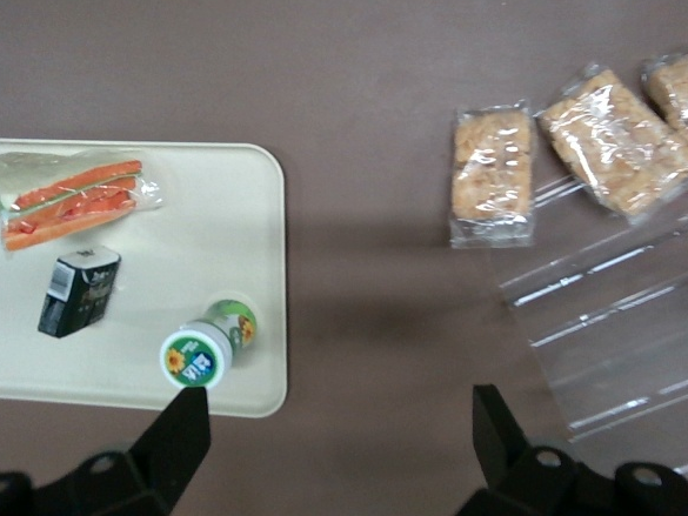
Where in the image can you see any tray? (256, 247)
